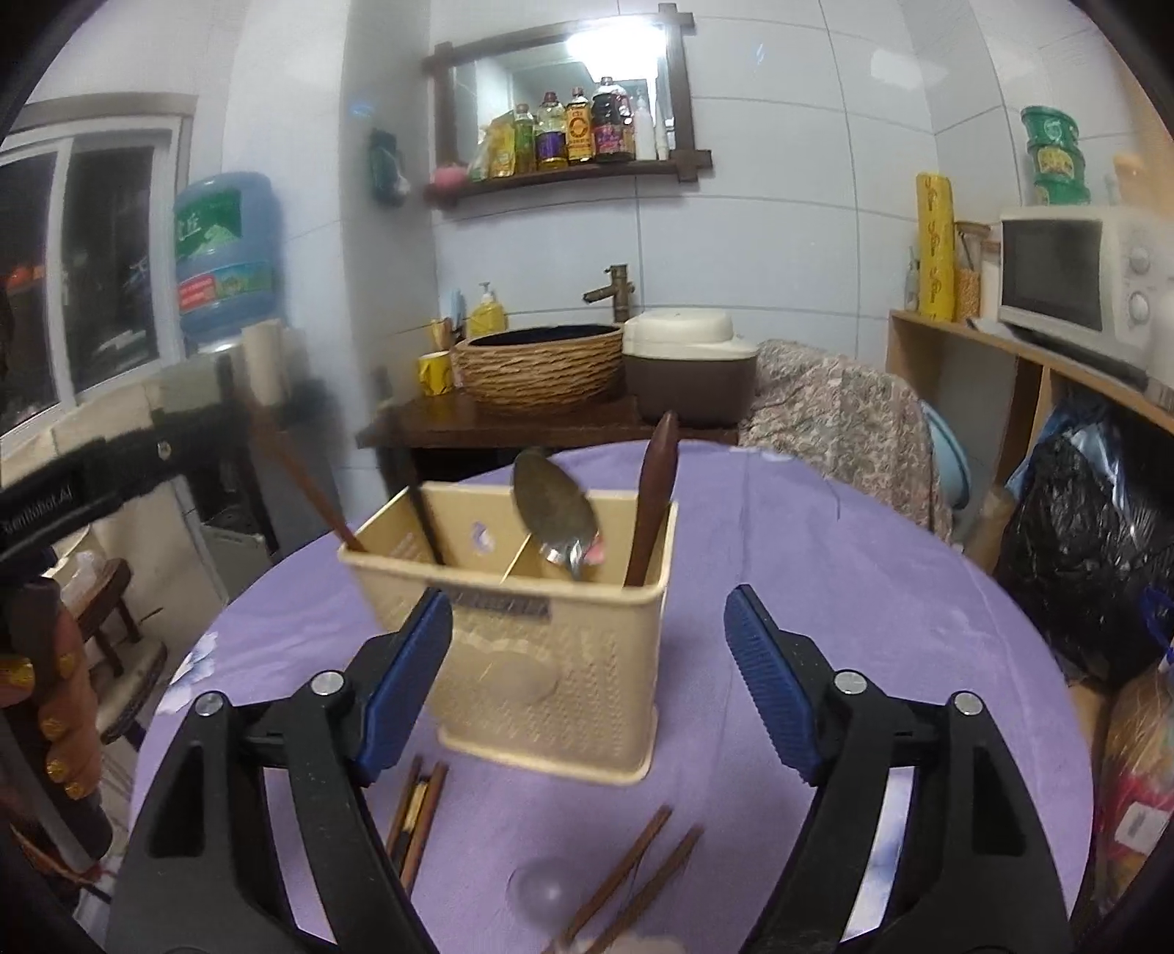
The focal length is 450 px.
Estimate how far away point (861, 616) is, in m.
0.30
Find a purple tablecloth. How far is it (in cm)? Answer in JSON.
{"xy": [844, 588], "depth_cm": 33.2}
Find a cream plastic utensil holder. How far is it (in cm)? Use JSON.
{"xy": [543, 661], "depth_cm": 16.9}
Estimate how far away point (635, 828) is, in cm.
18.3
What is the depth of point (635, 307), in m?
1.11
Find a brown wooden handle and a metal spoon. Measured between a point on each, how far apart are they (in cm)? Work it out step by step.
Brown wooden handle: at (653, 500), depth ~ 19.0 cm
Metal spoon: at (552, 514), depth ~ 20.8 cm
Gap across the image ~ 4.5 cm
Depth gap = 20.8 - 19.0 = 1.8 cm
Straight-line distance = sqrt(gap across the image**2 + depth gap**2) = sqrt(4.5**2 + 1.8**2) = 4.8 cm
